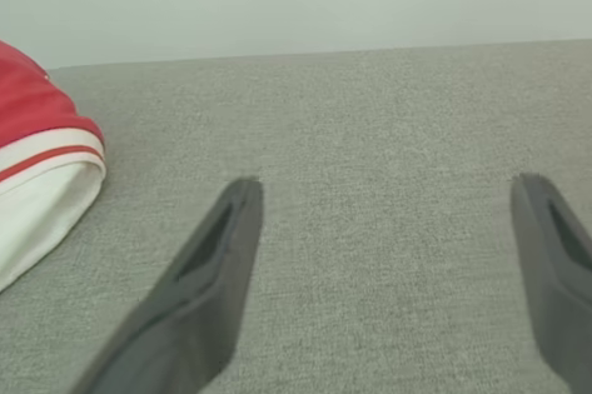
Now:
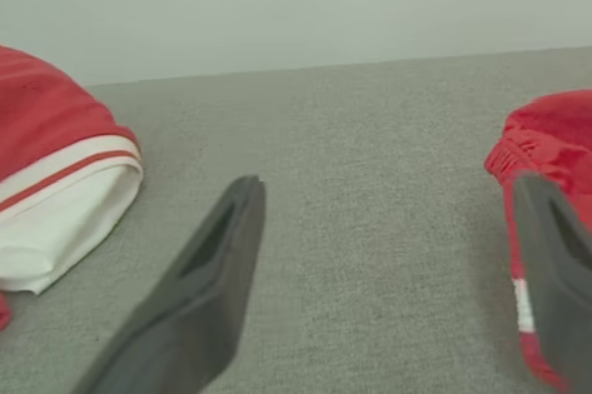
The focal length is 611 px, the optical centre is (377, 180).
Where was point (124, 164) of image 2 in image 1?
[83, 161]
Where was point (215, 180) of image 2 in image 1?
[188, 179]
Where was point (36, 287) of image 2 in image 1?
out of view
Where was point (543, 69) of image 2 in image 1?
[549, 63]
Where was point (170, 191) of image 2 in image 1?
[137, 191]
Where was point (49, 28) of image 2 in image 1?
[27, 4]
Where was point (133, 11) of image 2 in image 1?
out of view
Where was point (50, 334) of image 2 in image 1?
out of view
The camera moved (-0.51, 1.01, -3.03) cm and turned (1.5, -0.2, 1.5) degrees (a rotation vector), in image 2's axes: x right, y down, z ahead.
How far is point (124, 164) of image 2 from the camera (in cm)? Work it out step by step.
Match in image 1: (83, 161)
Lens distortion: small
Corrected for the turn = (83, 161) rotated by (-1.5, 0.2, -1.5) degrees = (86, 185)
Disparity in x = 86 - 124 = -38 px
Pixels from centre = 86 - 377 = -291 px
Depth = (focal length * move right - pixels from centre * move ahead) / disparity = (611 * (-0.51) - (-291) * (-3.03)) / (-38) = (-311.61 - 881.73) / (-38) = -1193.34 / (-38) = 31.4 cm
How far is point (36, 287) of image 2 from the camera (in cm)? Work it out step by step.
Match in image 1: out of view, so can't triangulate
Estimated depth: about 26.9 cm
